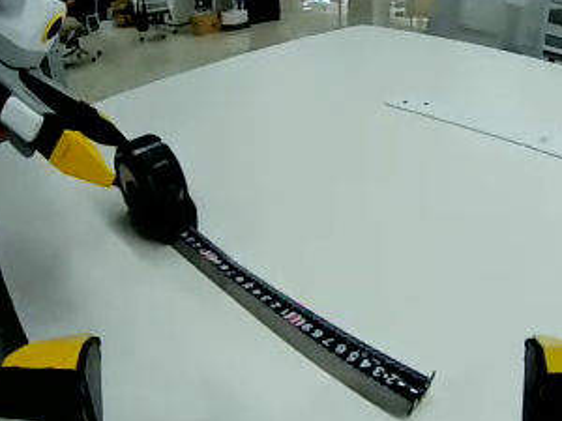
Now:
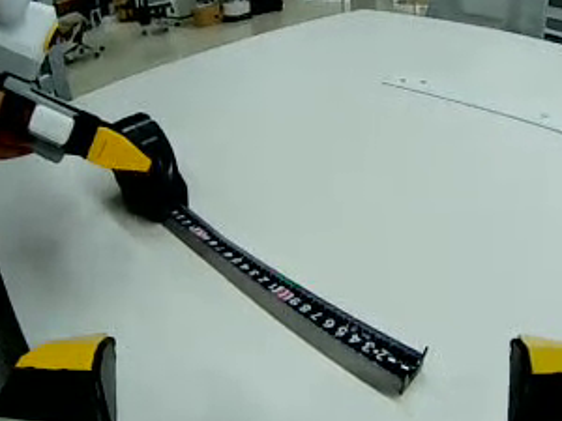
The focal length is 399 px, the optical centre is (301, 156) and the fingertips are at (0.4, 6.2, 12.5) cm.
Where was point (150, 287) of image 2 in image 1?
[159, 306]
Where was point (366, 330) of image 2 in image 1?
[376, 355]
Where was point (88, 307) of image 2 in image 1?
[93, 322]
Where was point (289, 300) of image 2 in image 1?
[301, 325]
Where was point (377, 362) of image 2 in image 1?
[387, 385]
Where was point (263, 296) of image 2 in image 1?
[275, 321]
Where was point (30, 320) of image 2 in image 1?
[38, 336]
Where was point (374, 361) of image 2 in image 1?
[384, 385]
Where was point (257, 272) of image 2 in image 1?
[269, 297]
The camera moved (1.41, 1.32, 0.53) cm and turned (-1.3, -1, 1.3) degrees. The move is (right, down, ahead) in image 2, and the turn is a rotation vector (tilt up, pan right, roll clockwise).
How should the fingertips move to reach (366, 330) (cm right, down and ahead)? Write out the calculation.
Match in image 1: (376, 355)
Lens distortion: too large to triangulate
Depth by eye ≈ 21.7 cm
Right of the camera ≈ 3.8 cm
Down from the camera ≈ 10.3 cm
Offset = (right, down, depth) - fingertips = (3.8, 10.3, 21.7) - (0.4, 6.2, 12.5) = (3.4, 4.1, 9.2) cm
Is that point where the fingertips would close? no
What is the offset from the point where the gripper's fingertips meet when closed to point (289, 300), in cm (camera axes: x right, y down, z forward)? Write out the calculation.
Match in image 1: (301, 325)
Lens distortion: small
Without the rotation = (301, 325) rotated by (1.3, 1, -1.3) degrees = (312, 314)
Disparity in x = 312 - 289 = 23 px
Pixels from centre = 312 - 301 = 11 px
Depth = (focal length * move right - pixels from centre * move ahead) / disparity = (399 * 1.41 - 11 * 0.53) / 23 = (562.59 - 5.83) / 23 = 556.76 / 23 = 24.2 cm
Right of the camera ≈ -0.8 cm
Down from the camera ≈ 9.2 cm
Offset = (right, down, depth) - fingertips = (-0.8, 9.2, 24.2) - (0.4, 6.2, 12.5) = (-1.2, 3.0, 11.7) cm
Is that point where the fingertips would close? no
